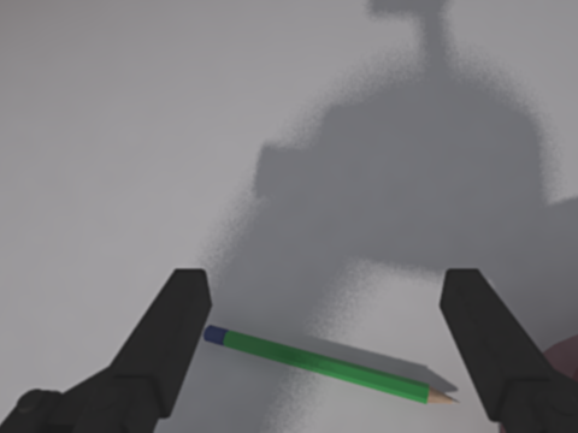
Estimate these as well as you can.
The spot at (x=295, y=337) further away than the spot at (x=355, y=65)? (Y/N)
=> N
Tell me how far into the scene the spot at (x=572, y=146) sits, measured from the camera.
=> 6.8 in
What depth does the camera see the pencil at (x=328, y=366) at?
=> 6.0 in
